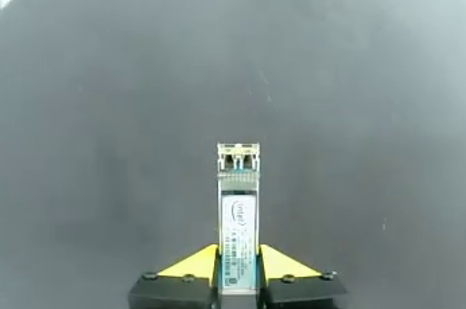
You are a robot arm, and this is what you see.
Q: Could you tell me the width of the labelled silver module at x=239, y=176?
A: Around 1.4 cm
